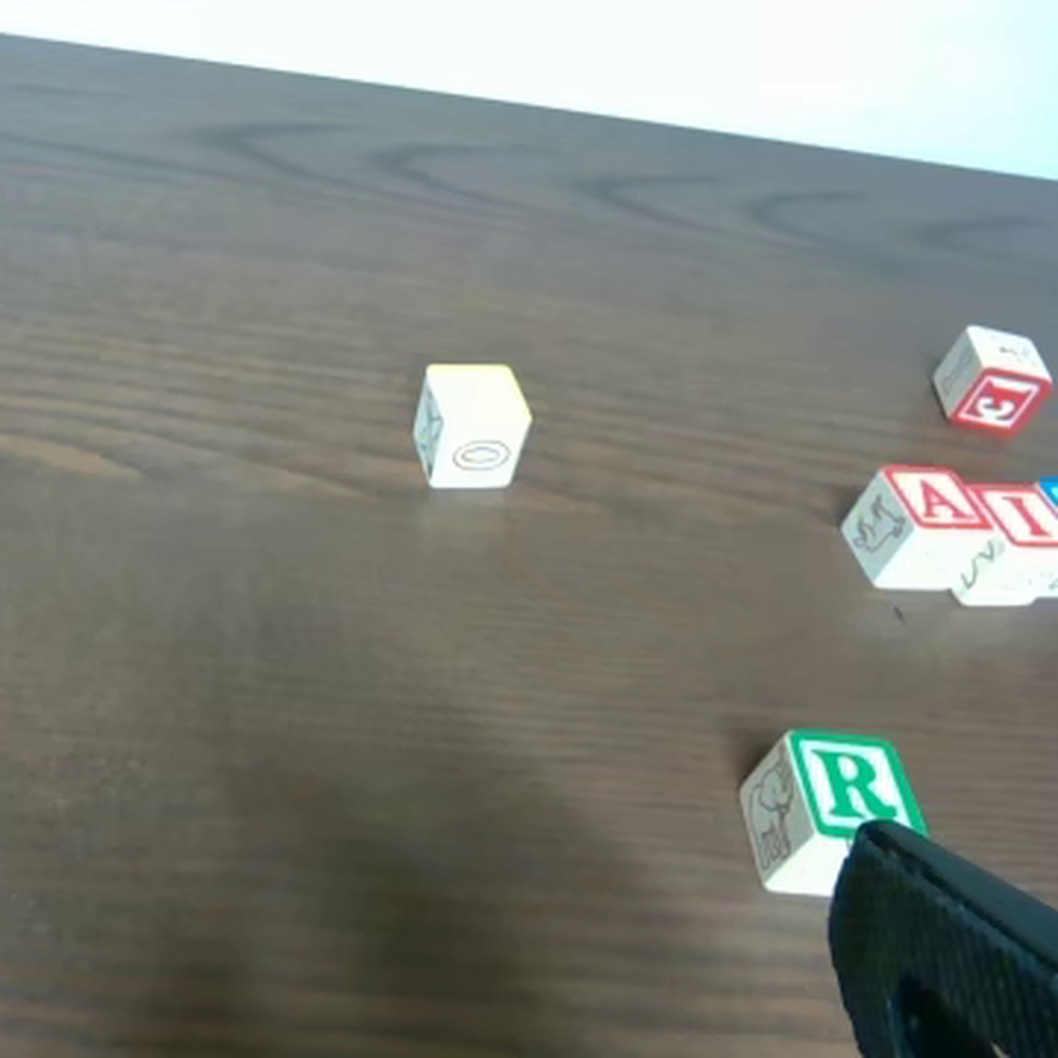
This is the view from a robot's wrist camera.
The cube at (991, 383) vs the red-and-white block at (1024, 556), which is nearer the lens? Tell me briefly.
Should be the red-and-white block.
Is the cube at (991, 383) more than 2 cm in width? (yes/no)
Yes.
